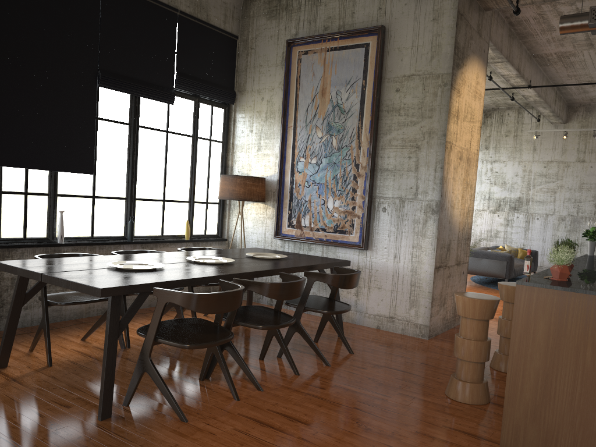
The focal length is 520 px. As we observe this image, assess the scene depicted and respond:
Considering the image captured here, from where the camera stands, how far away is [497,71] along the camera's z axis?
10.6 m

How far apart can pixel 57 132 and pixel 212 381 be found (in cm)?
369

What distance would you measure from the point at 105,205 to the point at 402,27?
15.5 feet

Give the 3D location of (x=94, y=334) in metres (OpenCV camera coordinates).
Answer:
(-2.40, 1.11, 6.08)

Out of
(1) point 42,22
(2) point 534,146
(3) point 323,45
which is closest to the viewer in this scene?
(1) point 42,22

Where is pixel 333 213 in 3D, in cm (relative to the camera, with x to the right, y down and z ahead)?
(52, -39, 764)

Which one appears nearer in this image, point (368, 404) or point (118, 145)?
point (368, 404)

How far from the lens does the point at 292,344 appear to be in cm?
625

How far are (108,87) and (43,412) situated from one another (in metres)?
4.42

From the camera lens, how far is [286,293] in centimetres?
470

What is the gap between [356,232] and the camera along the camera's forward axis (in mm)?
7425

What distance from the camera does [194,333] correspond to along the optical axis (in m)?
4.25

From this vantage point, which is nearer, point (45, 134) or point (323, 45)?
point (45, 134)

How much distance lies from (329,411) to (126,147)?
4.79m

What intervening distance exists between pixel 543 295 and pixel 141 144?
575 centimetres

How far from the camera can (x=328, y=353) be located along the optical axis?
599 cm

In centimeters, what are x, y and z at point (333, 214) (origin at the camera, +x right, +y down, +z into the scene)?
(53, -38, 764)

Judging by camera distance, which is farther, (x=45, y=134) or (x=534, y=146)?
(x=534, y=146)

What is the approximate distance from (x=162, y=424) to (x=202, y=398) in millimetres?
563

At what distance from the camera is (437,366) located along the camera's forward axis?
5.74m

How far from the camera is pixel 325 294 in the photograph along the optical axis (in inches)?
308

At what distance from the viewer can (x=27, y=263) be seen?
466 centimetres

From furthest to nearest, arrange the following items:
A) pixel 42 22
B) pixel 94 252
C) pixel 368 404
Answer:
pixel 94 252
pixel 42 22
pixel 368 404
